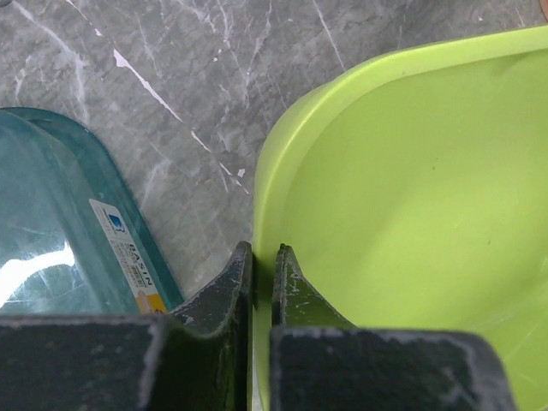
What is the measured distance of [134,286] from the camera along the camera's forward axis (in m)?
0.28

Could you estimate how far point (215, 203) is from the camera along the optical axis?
0.35 metres

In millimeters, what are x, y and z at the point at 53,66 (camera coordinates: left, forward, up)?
(211, 358, 133)

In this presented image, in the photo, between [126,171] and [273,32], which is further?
[273,32]

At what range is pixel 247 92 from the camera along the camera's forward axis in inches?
14.65

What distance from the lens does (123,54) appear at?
368mm

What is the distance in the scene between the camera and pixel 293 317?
78 millimetres

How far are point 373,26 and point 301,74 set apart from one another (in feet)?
0.34

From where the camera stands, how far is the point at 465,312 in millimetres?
302

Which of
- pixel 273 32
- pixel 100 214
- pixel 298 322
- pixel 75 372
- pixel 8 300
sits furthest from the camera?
pixel 273 32

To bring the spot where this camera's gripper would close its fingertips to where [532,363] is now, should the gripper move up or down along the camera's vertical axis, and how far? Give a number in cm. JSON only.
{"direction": "down", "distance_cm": 11.5}

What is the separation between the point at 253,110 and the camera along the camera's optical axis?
369mm

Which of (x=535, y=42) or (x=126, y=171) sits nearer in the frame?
(x=535, y=42)

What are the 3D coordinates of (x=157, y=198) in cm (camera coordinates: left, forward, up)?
(10.6, 34.3, 0.7)

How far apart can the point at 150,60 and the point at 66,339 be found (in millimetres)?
384

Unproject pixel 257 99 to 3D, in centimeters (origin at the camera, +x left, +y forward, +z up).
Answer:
(1.6, 37.1, 10.6)

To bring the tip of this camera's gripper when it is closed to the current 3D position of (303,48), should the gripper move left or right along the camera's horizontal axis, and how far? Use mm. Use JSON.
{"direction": "right", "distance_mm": 33}

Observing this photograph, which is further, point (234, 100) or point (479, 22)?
point (479, 22)

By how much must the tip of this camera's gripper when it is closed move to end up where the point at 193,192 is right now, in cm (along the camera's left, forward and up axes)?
(7.3, 19.7, 3.1)

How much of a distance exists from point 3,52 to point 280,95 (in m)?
0.27

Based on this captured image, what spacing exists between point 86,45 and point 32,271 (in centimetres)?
22.0

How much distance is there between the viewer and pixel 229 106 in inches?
14.46

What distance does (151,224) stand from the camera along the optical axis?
13.27 inches

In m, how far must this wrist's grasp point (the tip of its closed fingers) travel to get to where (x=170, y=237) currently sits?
0.21

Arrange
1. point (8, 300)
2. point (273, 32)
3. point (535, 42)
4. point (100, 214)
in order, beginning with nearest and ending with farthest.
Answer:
point (535, 42)
point (100, 214)
point (8, 300)
point (273, 32)

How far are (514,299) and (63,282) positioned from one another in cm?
39.2

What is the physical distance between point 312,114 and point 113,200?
25.8 cm
